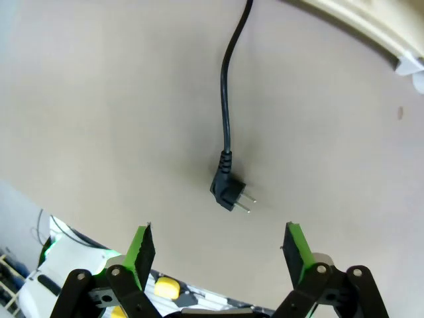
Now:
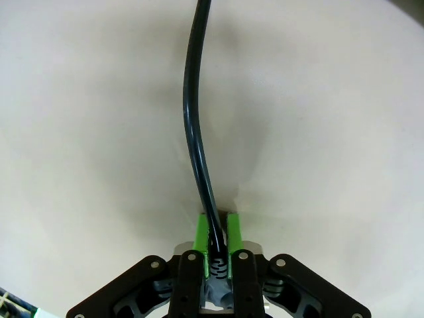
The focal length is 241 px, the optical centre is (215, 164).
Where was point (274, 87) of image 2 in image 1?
[268, 75]
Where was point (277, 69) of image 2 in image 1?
[271, 66]
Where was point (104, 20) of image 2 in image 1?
[188, 27]
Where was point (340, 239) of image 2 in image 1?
[305, 180]
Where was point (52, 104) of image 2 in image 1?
[148, 64]
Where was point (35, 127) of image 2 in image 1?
[132, 75]
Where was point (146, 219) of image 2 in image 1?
[186, 139]
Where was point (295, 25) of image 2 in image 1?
[283, 45]
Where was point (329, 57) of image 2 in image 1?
[300, 63]
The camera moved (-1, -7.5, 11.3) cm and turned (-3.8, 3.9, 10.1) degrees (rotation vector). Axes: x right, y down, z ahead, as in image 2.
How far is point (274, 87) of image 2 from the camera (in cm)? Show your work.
Same point in image 1: (268, 75)
Lens distortion: too large to triangulate
Depth by eye ~ 12.2 cm
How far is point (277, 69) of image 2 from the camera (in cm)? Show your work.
Same point in image 1: (271, 66)
Lens distortion: too large to triangulate
Depth by eye ~ 11.8 cm
